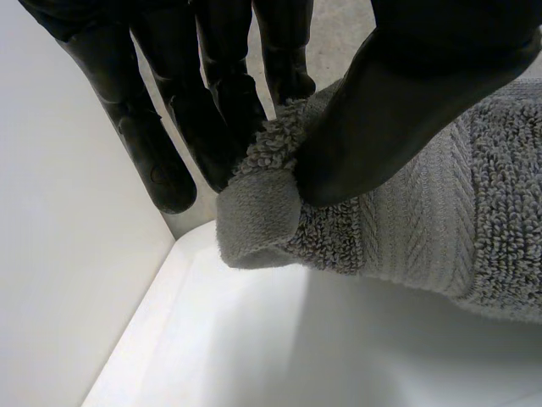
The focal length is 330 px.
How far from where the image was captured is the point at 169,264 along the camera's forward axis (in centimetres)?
53.1

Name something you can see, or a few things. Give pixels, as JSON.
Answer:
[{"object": "towel", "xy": [406, 221]}]

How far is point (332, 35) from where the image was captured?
0.600 metres

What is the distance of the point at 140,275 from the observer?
1.634ft

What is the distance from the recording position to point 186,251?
1.809ft

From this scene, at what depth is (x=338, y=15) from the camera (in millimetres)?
592
